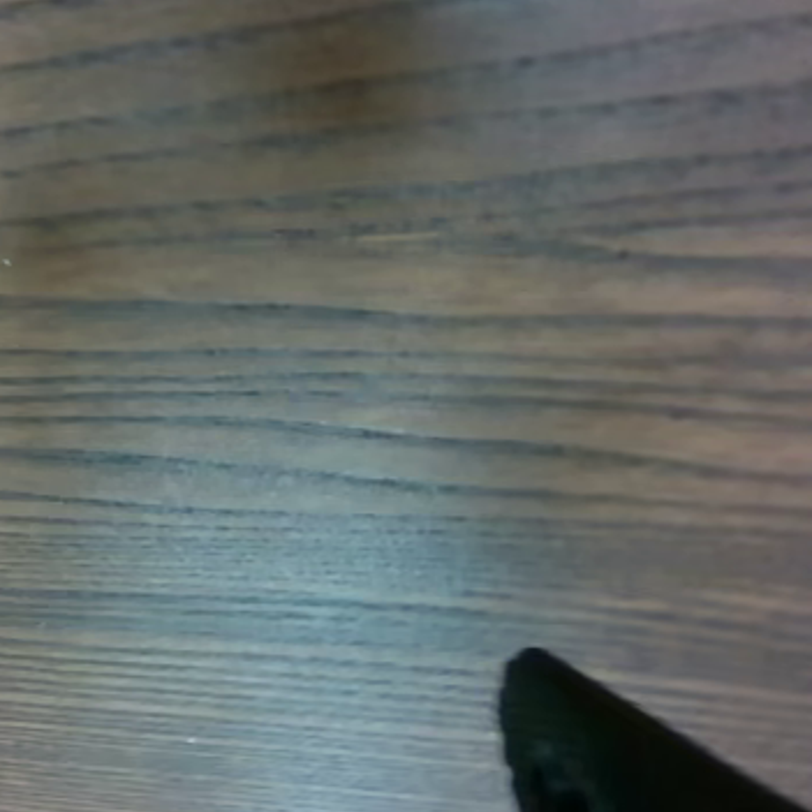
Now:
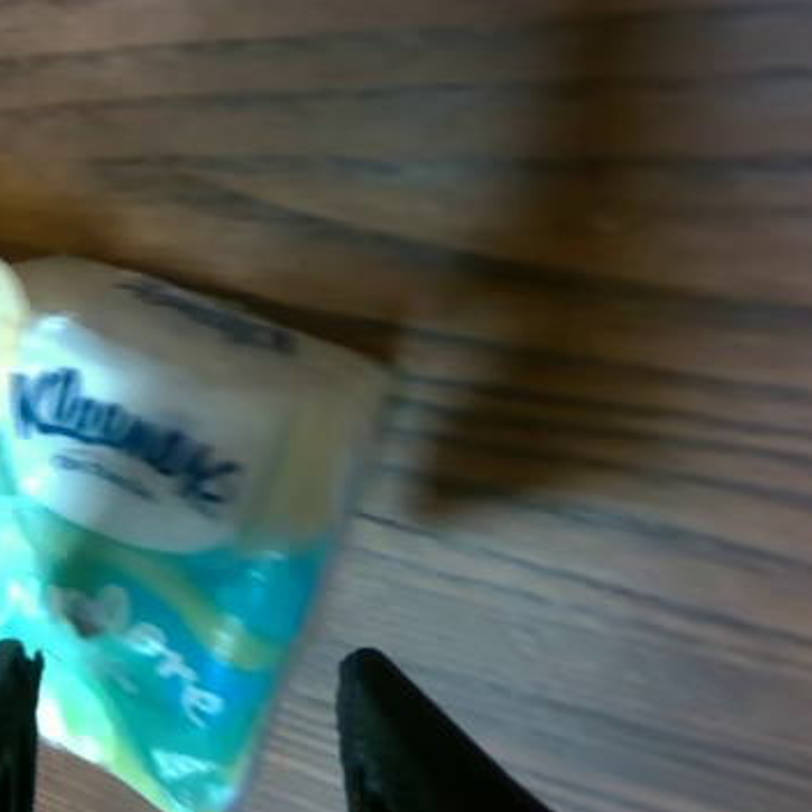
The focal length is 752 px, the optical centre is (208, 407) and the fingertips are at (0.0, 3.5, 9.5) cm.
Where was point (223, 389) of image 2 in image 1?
out of view
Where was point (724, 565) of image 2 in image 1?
[163, 472]
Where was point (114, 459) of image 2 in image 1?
out of view
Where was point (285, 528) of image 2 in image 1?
out of view
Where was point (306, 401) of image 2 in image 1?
out of view
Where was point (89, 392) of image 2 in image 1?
out of view
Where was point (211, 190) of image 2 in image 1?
out of view
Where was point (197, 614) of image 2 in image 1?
out of view
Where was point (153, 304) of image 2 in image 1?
out of view
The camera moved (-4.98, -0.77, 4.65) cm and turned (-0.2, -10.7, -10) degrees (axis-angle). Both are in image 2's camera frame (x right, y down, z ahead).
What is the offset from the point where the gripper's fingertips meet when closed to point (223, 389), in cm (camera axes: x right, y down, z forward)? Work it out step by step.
In image 1: out of view, so can't triangulate
Depth by eye ≈ 8.4 cm
Right of the camera = (x − centre x) × depth / focal length = (223 − 208) × 8.4 / 752 = 0.2 cm
Down from the camera = (y − centre y) × depth / focal length = (389 − 407) × 8.4 / 752 = -0.2 cm
Offset = (right, down, depth) − fingertips = (0.2, -0.2, 8.4) − (0.0, 3.5, 9.5) = (0.2, -3.7, -1.1) cm
Between the fingers? no
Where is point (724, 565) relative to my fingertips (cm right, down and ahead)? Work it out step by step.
In image 1: (163, 472)
Lens distortion: small
Corrected for the turn = (163, 472) rotated by (0.2, 10.7, 10) degrees = (293, 473)
Disparity in x = 293 − 724 = -431 px
Pixels from centre = 293 − 208 = 85 px
Depth = (focal length × move right − pixels from centre × move ahead) / disparity = (752 × (-4.98) − 85 × 4.65) / (-431) = (-3744.96 − 395.25) / (-431) = -4140.21 / (-431) = 9.6 cm
Right of the camera = (x − centre x) × depth / focal length = (724 − 208) × 9.6 / 752 = 6.6 cm
Down from the camera = (y − centre y) × depth / focal length = (565 − 407) × 9.6 / 752 = 2.0 cm
Offset = (right, down, depth) − fingertips = (6.6, 2.0, 9.6) − (0.0, 3.5, 9.5) = (6.6, -1.5, 0.1) cm
Between the fingers? no
